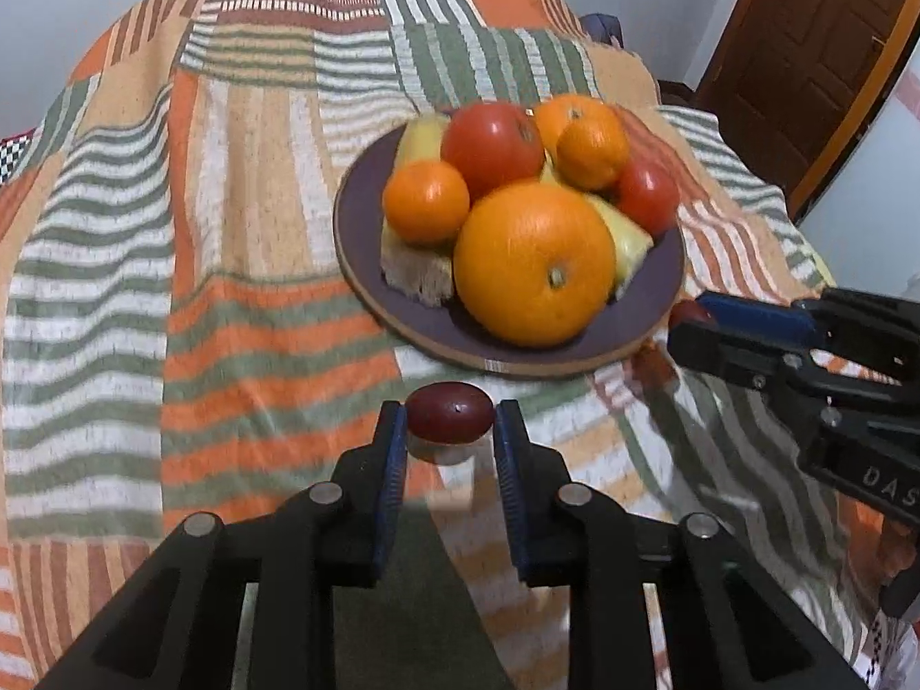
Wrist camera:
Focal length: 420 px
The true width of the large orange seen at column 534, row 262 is 0.06 m.
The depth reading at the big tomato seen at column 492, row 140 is 0.17 m.
